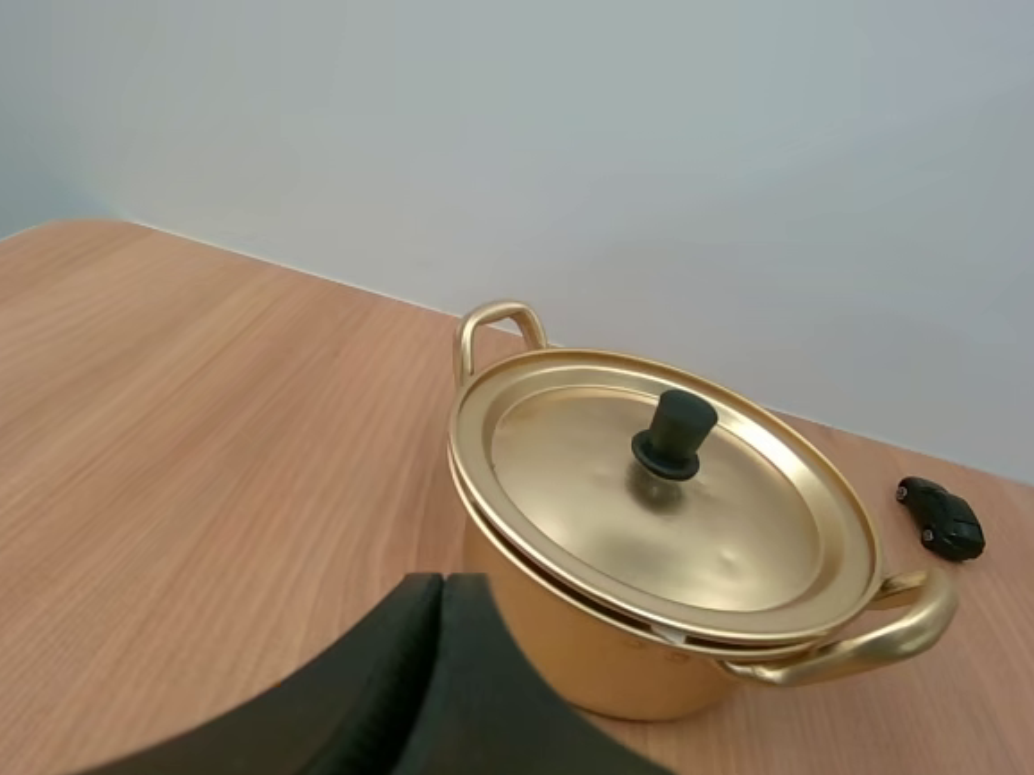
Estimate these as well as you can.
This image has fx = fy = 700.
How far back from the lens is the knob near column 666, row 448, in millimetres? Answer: I'd say 247 millimetres.
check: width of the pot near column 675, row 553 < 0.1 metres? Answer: No
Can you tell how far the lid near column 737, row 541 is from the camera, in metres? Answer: I'd say 0.234 metres.
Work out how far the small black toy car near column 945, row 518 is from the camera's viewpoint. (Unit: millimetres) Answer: 396 millimetres.
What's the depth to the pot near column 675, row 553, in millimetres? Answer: 221 millimetres or so.
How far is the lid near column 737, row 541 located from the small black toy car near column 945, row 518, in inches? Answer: That's roughly 9.3 inches.
